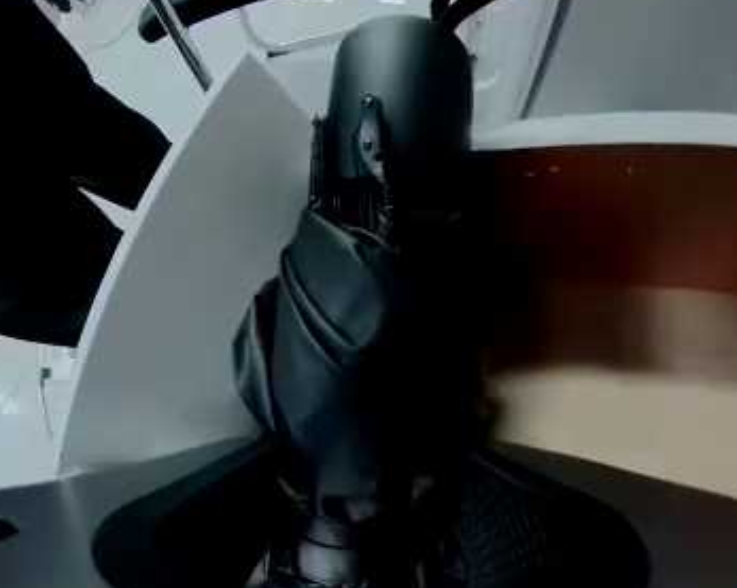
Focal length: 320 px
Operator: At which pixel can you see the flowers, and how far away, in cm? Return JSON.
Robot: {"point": null, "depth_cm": null}
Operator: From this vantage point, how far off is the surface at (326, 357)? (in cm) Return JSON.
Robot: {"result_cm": 7.5}
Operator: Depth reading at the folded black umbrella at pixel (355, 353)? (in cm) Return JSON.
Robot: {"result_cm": 7.3}
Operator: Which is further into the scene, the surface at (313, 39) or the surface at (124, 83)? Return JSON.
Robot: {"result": "surface at (124, 83)"}
